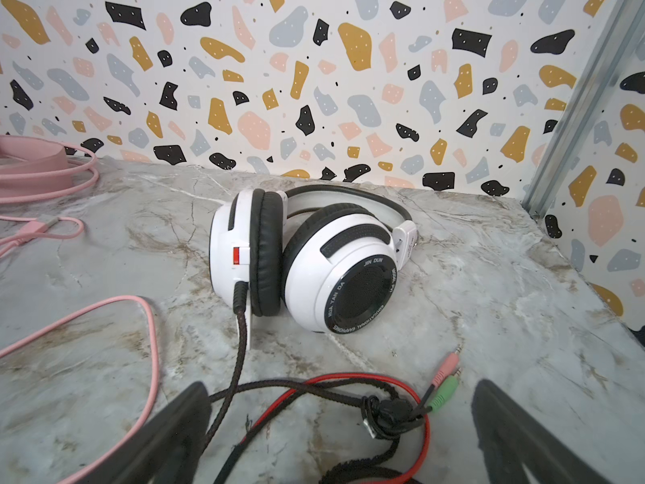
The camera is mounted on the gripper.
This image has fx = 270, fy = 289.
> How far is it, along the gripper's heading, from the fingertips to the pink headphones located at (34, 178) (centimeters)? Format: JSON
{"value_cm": 25.5}
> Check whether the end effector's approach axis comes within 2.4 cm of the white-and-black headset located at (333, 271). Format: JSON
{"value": true}
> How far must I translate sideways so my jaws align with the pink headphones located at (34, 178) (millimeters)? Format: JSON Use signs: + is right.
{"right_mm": -355}
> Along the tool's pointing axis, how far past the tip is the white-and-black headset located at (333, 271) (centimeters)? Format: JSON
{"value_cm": 8.8}
